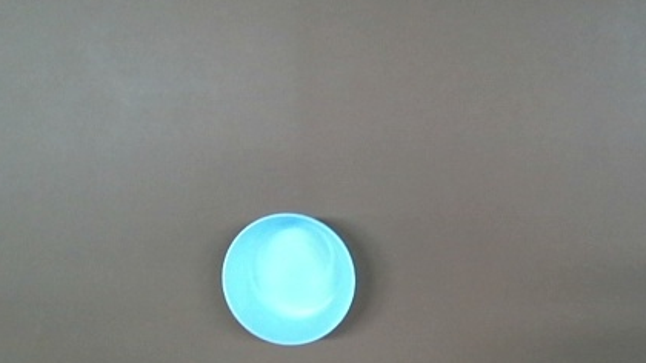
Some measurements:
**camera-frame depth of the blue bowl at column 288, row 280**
57.6 centimetres

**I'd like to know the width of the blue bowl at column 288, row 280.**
12.3 centimetres

